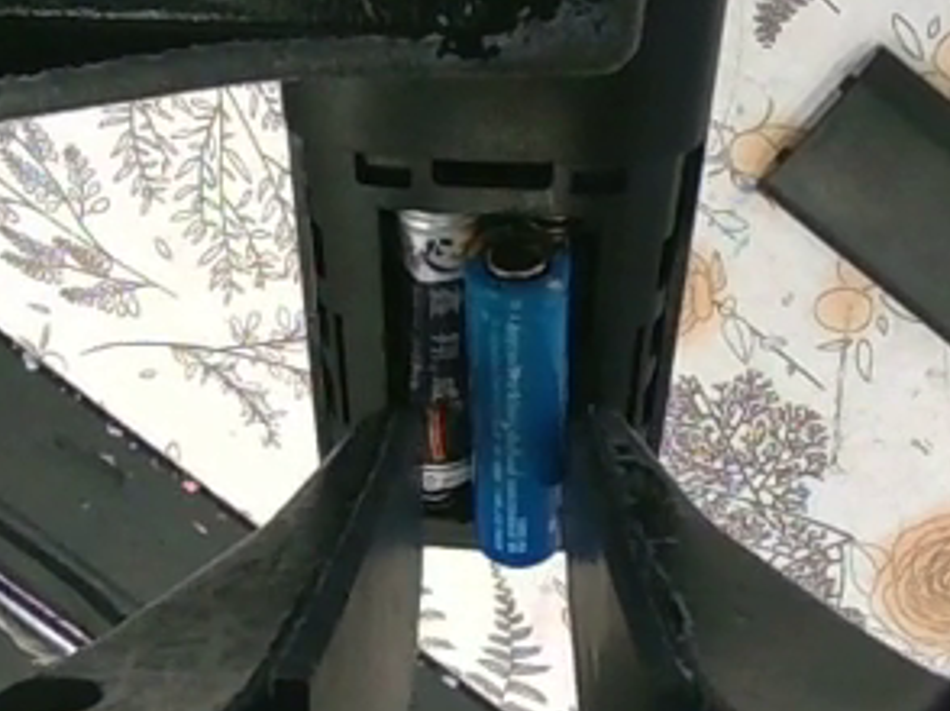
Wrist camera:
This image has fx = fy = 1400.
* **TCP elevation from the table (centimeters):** 16.3
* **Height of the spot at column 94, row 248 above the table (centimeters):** 0.0
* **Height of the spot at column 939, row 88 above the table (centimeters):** 0.0
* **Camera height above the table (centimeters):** 29.4
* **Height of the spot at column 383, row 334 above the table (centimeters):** 16.6
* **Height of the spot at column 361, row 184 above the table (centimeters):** 17.1
